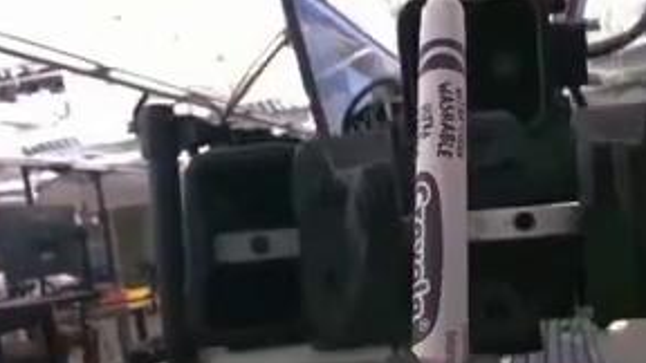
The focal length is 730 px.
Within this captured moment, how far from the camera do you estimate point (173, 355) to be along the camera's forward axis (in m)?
1.078

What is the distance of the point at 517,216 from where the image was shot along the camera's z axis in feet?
0.703

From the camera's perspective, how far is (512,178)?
0.736 ft

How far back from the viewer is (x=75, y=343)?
4807 millimetres

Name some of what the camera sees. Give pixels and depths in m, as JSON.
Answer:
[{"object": "white crayon", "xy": [438, 189], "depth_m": 0.120}]

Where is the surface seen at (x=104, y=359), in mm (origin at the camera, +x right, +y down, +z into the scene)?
(-1488, 1224, 4977)

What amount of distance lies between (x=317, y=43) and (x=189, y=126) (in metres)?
0.234

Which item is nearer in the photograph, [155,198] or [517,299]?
[517,299]

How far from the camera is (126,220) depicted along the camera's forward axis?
5.366 meters

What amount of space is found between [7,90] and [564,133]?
5647 mm

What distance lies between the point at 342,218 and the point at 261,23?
14.743 ft

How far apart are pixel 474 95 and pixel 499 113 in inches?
0.42

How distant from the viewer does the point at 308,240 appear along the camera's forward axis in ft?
0.684

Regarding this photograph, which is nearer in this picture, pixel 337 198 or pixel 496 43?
pixel 337 198

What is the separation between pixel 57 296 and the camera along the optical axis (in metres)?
4.245

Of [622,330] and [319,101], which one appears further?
[622,330]

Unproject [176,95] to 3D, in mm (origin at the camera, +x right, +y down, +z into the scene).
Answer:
(-971, -563, 5042)

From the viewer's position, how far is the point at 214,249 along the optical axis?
23.0cm
